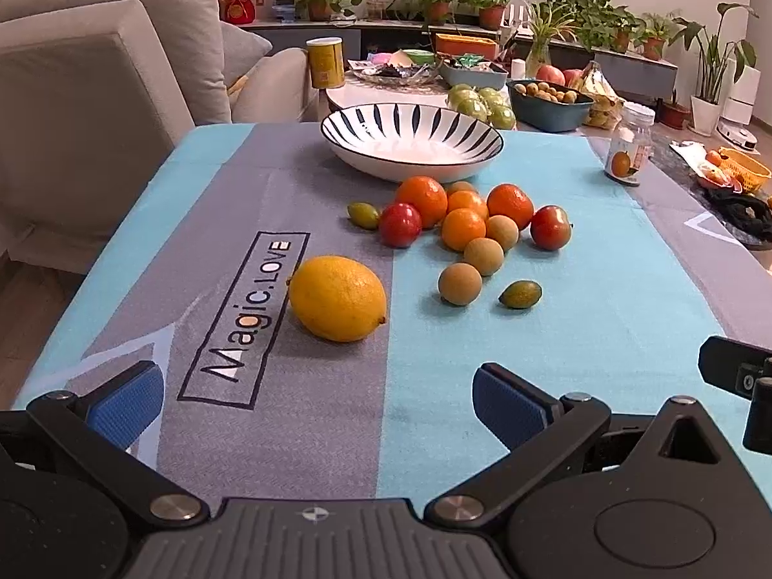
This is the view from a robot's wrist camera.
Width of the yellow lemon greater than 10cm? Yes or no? No
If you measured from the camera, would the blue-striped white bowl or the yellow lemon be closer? yellow lemon
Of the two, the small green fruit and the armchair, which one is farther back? armchair
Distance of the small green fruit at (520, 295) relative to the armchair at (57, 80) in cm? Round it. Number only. 60
